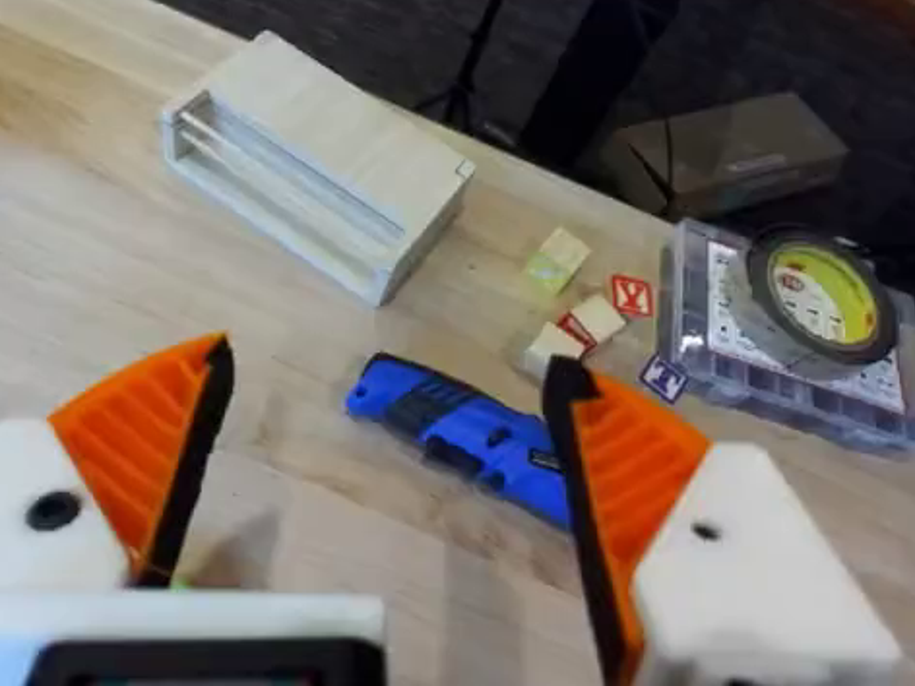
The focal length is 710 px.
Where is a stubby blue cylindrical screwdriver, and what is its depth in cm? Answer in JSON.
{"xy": [452, 438], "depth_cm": 40.9}
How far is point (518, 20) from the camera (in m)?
2.112
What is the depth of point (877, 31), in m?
2.462
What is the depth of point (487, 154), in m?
0.572
